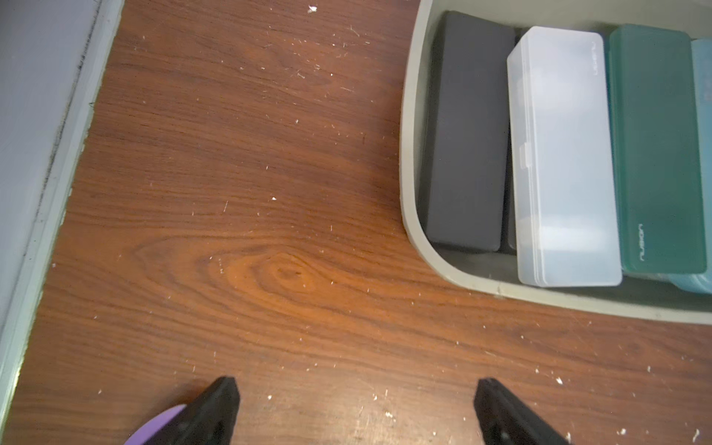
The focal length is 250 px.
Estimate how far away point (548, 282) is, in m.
0.19
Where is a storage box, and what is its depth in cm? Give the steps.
Position in the image: (564, 193)
Edges: (551, 28), (571, 286)
Size in pixels = √((571 - 551)² + (286 - 28)²) = 259 px
True size ≈ 20.6 cm
Depth = focal length · true size / size in pixels = 250 · 20.6 / 259 = 19.9 cm
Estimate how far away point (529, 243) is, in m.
0.20
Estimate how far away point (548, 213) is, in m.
0.20
